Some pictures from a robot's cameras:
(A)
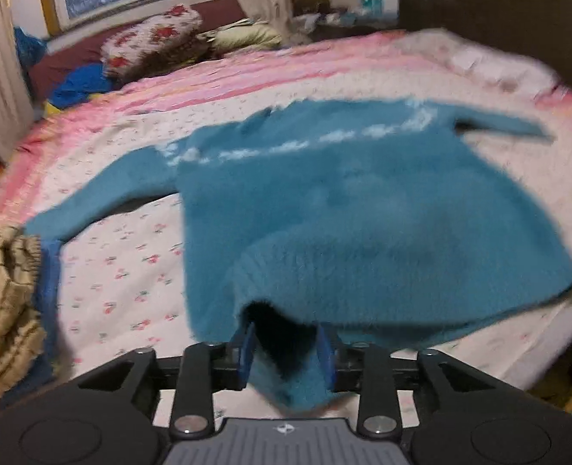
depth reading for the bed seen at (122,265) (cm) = 31.7
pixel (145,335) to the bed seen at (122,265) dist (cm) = 9.9
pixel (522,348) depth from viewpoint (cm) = 21.1
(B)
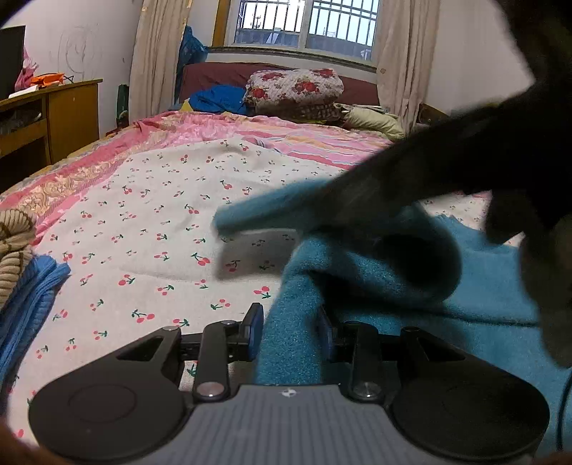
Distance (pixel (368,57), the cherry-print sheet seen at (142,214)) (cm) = 240.4
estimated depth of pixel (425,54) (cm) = 156.9
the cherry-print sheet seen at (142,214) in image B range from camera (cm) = 26.1
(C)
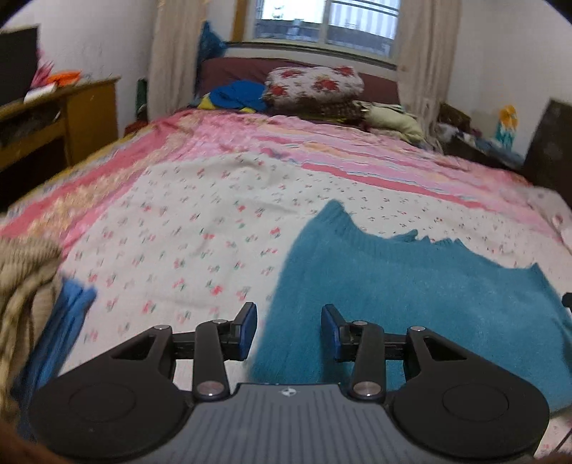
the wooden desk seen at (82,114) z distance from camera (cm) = 76.5
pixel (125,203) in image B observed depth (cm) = 28.1
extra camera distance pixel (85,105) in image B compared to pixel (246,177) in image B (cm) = 42.7
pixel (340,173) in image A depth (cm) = 38.8
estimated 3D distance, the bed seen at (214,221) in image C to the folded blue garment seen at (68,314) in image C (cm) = 21.5
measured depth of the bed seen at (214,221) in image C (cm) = 33.6
